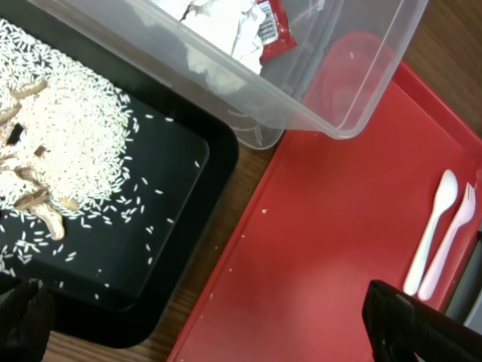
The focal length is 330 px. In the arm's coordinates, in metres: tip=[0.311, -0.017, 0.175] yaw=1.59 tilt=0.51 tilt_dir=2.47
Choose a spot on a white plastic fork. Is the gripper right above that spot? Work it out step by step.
White plastic fork: at (467, 206)
Where the gripper would land: (132, 207)
Error right in the picture ≈ 0.406 m
Error up in the picture ≈ -0.015 m
Picture right, in the arm's axes = (cos(yaw), sin(yaw)) = (cos(1.59), sin(1.59)) = (-0.019, 1.000)
Picture up, in the arm's axes = (-sin(yaw), cos(yaw)) = (-1.000, -0.019)
Move = error right × picture right + error up × picture up = 0.406 × (-0.019, 1.000) + (-0.015) × (-1.000, -0.019) = (0.007, 0.406) m
New position = tip + move = (0.311, -0.017) + (0.007, 0.406) = (0.318, 0.389) m
Distance to move = √(0.007² + 0.406²) = 0.406 m
Lined up (within 0.02 m)? 0.406 ≥ 0.02, so no
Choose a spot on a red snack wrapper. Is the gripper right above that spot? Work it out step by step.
Red snack wrapper: at (278, 39)
Where the gripper would land: (132, 207)
Error right in the picture ≈ 0.126 m
Error up in the picture ≈ 0.146 m
Picture right, in the arm's axes = (cos(yaw), sin(yaw)) = (cos(1.59), sin(1.59)) = (-0.019, 1.000)
Picture up, in the arm's axes = (-sin(yaw), cos(yaw)) = (-1.000, -0.019)
Move = error right × picture right + error up × picture up = 0.126 × (-0.019, 1.000) + 0.146 × (-1.000, -0.019) = (-0.148, 0.123) m
New position = tip + move = (0.311, -0.017) + (-0.148, 0.123) = (0.163, 0.106) m
Distance to move = √((-0.148)² + 0.123²) = 0.192 m
Lined up (within 0.02 m)? 0.192 ≥ 0.02, so no
